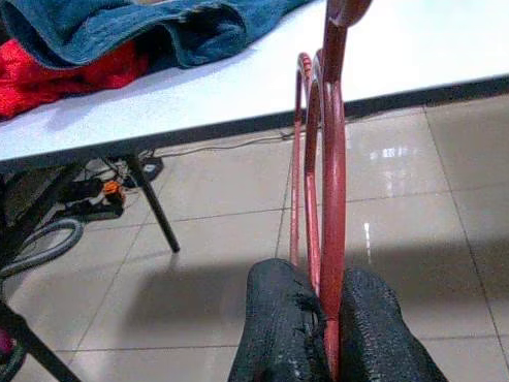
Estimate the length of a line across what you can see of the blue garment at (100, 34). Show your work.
Physical size ≈ 27.9 cm
Opposite edges: (10, 34), (263, 34)
Size in pixels = 263 - 10 = 253 px
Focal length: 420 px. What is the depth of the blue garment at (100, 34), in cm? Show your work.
Depth = focal length * physical size / size in pixels = 420 * 27.9 / 253 = 46.3 cm
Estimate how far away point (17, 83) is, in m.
0.522
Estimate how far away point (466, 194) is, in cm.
120.1
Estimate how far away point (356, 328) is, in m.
0.068
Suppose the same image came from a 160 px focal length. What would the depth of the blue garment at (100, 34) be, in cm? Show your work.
Depth = focal length * physical size / size in pixels = 160 * 27.9 / 253 = 17.6 cm
